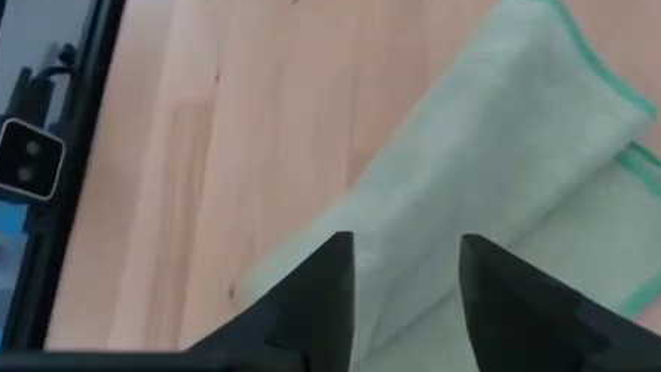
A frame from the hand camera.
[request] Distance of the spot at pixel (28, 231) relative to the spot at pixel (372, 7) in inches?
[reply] 10.4
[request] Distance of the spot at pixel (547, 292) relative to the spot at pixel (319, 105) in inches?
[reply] 9.4
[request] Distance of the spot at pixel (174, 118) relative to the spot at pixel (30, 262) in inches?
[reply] 5.1
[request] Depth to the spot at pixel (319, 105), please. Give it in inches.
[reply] 12.0
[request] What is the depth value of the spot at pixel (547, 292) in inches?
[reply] 3.1
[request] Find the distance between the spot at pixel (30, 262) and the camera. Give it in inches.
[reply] 12.5
